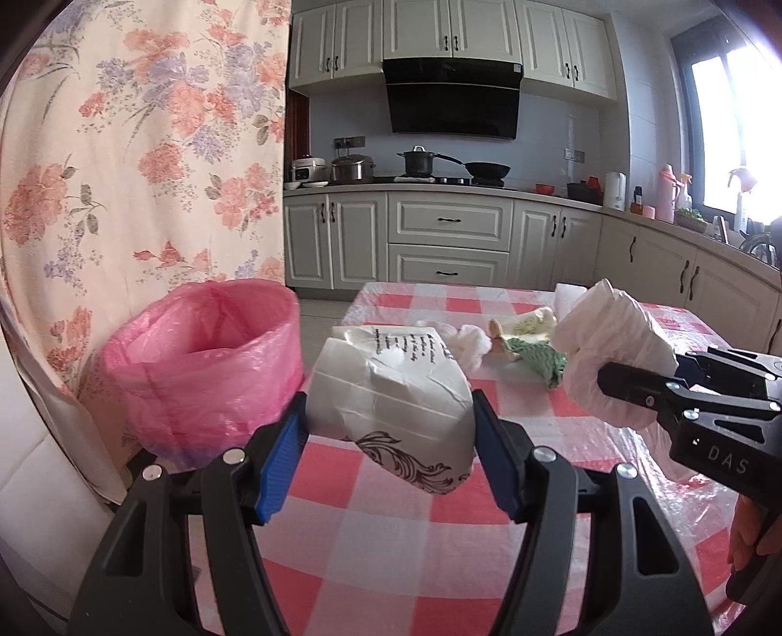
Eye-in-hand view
estimated width of the white paper bag @ (389, 389) (millimeters) ... 64
the white paper bag @ (389, 389) depth estimate (millimeters) ... 105
the pink bag @ (205, 367) camera distance (millimeters) ... 193
